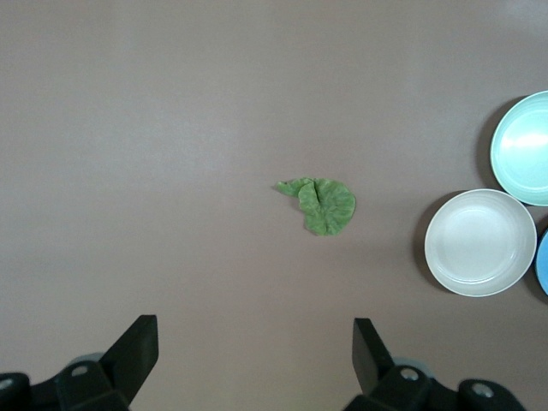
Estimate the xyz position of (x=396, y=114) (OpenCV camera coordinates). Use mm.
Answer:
(215, -171, 595)

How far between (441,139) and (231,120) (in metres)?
0.38

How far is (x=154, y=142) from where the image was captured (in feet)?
2.02

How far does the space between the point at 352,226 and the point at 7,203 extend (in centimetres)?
66.7

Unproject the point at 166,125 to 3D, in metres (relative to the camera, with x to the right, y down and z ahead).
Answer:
(-0.204, -0.155, 0.612)

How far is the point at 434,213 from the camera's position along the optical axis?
613mm

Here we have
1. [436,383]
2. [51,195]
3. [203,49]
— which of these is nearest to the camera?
[436,383]

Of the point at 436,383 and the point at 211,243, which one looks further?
the point at 211,243

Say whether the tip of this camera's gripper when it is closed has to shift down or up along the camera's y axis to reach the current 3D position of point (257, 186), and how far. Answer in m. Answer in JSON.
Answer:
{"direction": "up", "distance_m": 0.105}

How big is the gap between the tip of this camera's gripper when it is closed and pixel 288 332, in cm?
52.0

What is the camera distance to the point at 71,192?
63.3 centimetres

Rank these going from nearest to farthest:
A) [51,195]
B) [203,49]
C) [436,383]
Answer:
[436,383] < [203,49] < [51,195]

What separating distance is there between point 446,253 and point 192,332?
1.676 feet

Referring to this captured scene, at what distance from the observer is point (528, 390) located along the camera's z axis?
2.120 feet

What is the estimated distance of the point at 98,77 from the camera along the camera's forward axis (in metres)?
0.61

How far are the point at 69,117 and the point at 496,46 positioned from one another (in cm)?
78.1

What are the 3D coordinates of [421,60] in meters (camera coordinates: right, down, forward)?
(0.257, -0.264, 0.583)

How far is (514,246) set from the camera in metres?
0.60

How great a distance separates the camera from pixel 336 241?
2.057ft

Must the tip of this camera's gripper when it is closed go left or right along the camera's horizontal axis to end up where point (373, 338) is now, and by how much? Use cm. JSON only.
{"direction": "right", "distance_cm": 4.8}

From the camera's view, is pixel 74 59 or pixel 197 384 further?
pixel 197 384

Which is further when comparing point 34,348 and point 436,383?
point 34,348

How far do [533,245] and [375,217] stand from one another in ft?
0.91

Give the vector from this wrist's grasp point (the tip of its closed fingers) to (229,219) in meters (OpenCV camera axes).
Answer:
(-0.080, -0.043, 0.465)

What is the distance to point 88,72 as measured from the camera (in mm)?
605

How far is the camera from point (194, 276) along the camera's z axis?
2.115 ft

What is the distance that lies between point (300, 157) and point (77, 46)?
0.46 meters
